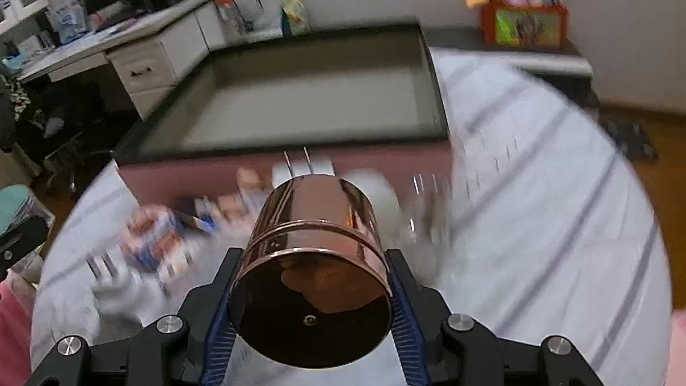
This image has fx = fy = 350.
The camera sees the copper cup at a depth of 8.7 centimetres.
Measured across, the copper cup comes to 3.9 centimetres.
